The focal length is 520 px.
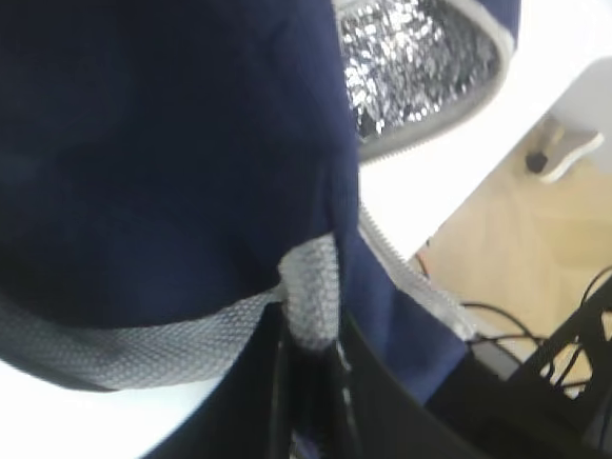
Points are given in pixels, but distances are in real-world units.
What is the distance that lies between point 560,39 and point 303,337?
36.3cm

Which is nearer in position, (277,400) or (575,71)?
(277,400)

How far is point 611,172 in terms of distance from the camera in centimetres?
144.0

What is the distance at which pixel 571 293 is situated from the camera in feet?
4.97

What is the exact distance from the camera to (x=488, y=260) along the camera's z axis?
1374 mm

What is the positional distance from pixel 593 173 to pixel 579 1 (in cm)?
128.2

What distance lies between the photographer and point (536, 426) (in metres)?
0.54

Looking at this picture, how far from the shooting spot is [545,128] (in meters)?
1.40

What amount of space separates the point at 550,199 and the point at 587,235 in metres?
0.18

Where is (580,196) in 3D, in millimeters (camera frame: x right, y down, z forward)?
(777, -95, 1489)

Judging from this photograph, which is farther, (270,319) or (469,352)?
(469,352)

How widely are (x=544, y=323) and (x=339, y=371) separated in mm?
1557

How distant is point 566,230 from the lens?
58.33 inches

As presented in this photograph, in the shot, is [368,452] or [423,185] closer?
[368,452]

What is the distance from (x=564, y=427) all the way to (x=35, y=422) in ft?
1.55

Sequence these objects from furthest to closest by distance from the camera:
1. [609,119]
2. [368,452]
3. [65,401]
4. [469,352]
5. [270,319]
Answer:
[609,119] > [469,352] > [65,401] > [270,319] > [368,452]

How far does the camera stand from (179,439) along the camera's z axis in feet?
0.23

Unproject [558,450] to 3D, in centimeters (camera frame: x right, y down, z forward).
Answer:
(22.5, 19.6, 48.0)

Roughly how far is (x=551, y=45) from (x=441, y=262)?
3.217ft

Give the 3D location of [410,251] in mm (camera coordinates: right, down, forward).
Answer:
(67, 14, 334)

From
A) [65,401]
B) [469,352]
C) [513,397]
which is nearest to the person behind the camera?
[65,401]

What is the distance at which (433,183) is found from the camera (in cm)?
33.6

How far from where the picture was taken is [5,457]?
0.25 meters
